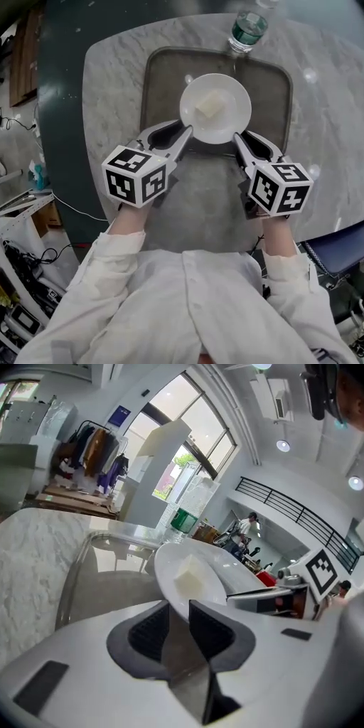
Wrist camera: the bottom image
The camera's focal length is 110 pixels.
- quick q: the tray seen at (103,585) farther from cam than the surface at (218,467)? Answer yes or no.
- no
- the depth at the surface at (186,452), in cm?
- 302 cm
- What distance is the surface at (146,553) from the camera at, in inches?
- 9 in
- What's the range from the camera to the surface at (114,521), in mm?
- 271 mm
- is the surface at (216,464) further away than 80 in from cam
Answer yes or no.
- yes
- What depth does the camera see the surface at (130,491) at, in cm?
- 145 cm
